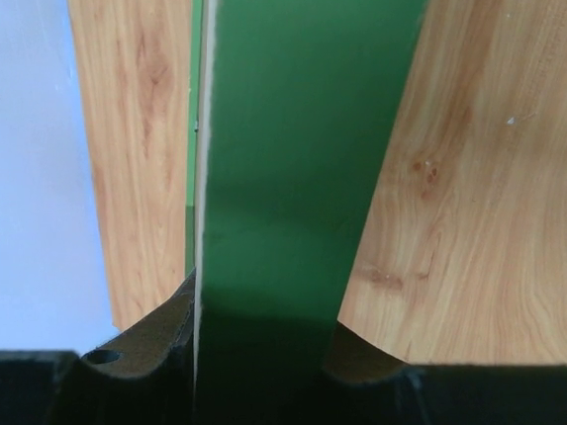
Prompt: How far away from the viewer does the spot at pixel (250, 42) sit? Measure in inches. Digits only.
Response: 2.0

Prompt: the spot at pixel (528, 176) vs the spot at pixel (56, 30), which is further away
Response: spot at pixel (56, 30)

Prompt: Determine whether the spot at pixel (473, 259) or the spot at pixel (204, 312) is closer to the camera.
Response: spot at pixel (204, 312)

